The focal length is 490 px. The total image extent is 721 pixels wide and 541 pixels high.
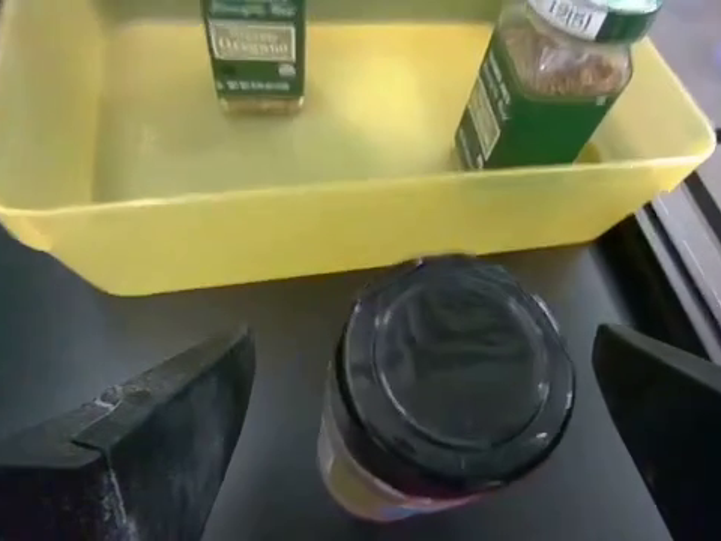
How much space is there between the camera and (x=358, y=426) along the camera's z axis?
0.273ft

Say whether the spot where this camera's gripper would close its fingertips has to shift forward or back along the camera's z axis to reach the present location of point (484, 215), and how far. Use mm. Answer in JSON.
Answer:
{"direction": "forward", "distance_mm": 77}

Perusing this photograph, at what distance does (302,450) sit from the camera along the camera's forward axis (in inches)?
6.94

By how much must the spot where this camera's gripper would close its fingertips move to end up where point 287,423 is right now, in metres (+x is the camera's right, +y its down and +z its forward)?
(-0.043, 0.038, 0.072)

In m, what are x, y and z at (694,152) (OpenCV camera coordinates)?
(0.130, -0.046, 0.180)

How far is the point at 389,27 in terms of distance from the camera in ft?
0.96

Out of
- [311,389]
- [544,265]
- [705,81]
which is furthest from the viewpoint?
[705,81]

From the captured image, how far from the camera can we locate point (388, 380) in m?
0.08

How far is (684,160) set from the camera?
174 mm

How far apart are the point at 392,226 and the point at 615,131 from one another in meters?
0.12

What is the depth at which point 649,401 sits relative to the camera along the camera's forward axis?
0.09 metres

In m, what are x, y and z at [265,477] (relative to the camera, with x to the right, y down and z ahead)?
(-0.033, 0.071, 0.171)

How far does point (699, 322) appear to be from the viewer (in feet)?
0.64

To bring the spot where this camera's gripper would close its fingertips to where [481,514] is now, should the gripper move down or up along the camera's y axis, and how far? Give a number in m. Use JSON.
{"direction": "down", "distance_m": 0.070}

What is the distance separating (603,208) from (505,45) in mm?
78

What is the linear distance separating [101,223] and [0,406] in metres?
0.08

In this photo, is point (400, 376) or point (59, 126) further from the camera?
point (59, 126)

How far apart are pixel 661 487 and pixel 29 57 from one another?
0.735ft

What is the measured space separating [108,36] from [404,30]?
6.39 inches

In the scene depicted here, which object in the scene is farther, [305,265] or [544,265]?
[544,265]

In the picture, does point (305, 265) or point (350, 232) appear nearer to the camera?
point (350, 232)

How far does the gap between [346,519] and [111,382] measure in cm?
9.7

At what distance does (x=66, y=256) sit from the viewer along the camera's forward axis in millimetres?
159

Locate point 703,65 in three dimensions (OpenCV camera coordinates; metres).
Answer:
(1.274, -0.761, 1.710)

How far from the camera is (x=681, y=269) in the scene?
0.687 feet

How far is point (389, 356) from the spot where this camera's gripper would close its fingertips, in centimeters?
2.6

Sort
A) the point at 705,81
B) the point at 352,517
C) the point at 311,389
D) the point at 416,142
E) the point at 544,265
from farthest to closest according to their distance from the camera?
1. the point at 705,81
2. the point at 416,142
3. the point at 544,265
4. the point at 311,389
5. the point at 352,517
